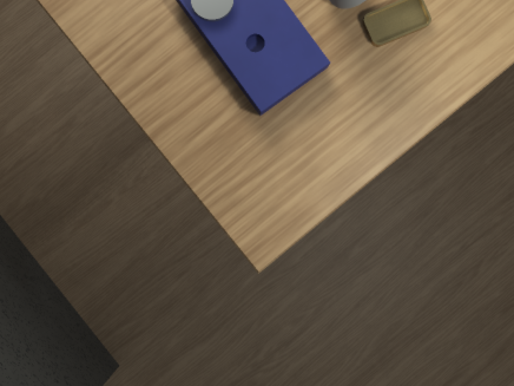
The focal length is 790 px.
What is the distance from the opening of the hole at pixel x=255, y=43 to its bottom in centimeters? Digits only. 1.1
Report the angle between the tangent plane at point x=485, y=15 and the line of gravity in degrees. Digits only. 90
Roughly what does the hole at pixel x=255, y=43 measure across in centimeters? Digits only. 2.1
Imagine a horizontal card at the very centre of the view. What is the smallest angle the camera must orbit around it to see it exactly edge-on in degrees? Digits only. 86
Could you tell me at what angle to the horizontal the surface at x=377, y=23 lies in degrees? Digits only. 0
